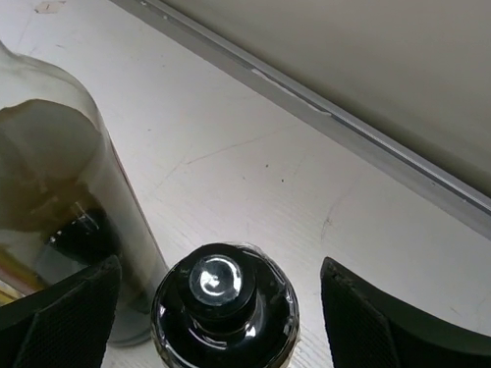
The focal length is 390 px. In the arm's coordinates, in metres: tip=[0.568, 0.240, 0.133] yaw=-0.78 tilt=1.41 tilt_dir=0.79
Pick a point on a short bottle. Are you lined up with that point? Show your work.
Short bottle: pixel (226, 326)
Spot straight below the gripper: (218, 266)
Error right in the image ~ 0.003 m
Error up in the image ~ -0.026 m
Image right, in the arm's axes = (cos(yaw), sin(yaw)) = (cos(-0.78), sin(-0.78)) = (0.711, -0.703)
Image up, in the arm's axes = (-sin(yaw), cos(yaw)) = (0.703, 0.711)
Move = error right * image right + error up * image up = 0.003 * (0.711, -0.703) + (-0.026) * (0.703, 0.711) = (-0.016, -0.021) m
New position = tip + move = (0.568, 0.240) + (-0.016, -0.021) = (0.552, 0.219) m
Length of the move = sqrt((-0.016)**2 + (-0.021)**2) = 0.026 m
Lined up (within 0.02 m)? 0.026 >= 0.02, so no
